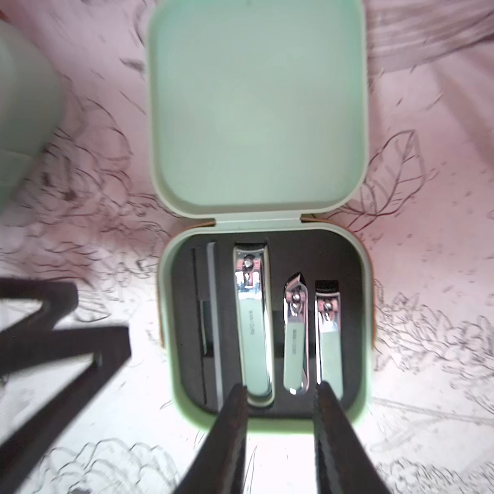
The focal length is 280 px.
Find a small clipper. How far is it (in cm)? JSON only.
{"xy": [255, 328], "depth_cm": 14.8}
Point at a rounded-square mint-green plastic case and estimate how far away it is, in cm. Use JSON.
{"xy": [257, 67], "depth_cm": 14.3}
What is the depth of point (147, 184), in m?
0.16
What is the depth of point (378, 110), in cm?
14.1
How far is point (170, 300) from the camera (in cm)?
14.7
